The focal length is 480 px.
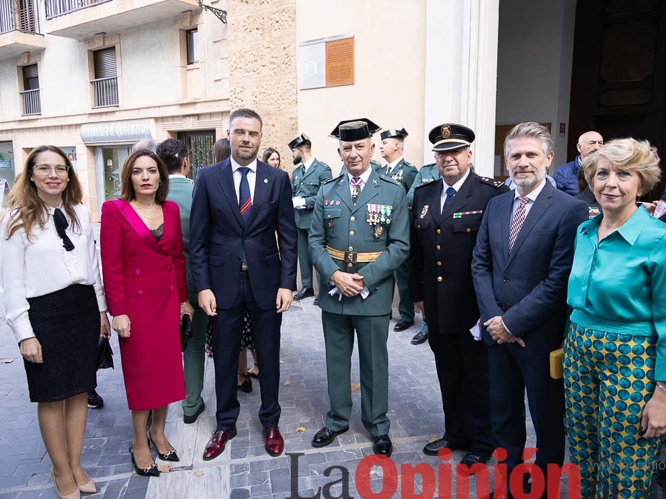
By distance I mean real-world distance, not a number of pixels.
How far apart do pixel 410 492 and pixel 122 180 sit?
2520mm

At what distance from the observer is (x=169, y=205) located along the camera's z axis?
10.2 feet

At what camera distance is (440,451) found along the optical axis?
3.14 m

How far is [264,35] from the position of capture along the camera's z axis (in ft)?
23.7

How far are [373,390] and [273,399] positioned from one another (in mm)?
697

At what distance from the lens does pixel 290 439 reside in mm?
3402

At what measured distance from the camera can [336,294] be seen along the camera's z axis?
3187 mm

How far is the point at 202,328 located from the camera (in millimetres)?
3687

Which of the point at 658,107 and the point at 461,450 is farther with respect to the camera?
the point at 658,107

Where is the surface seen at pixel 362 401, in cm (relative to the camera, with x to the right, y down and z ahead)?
(20, 103, 328)

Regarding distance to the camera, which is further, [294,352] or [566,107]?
[566,107]

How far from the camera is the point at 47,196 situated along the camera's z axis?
271cm

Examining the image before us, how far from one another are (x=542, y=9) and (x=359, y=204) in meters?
6.09

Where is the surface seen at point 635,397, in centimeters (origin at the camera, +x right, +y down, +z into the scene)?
(122, 60, 189)

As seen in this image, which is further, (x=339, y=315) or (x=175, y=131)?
(x=175, y=131)

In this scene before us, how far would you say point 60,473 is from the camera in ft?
9.20

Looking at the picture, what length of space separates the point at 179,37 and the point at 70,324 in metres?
10.8

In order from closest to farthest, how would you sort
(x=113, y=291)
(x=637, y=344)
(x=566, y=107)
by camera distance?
1. (x=637, y=344)
2. (x=113, y=291)
3. (x=566, y=107)

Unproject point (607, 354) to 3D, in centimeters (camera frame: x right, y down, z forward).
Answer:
(113, 43, 195)

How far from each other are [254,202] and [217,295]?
0.65 metres

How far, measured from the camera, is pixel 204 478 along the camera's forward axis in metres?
2.99

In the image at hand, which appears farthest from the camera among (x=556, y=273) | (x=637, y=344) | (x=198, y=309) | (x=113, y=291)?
(x=198, y=309)

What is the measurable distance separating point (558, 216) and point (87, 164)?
49.8ft
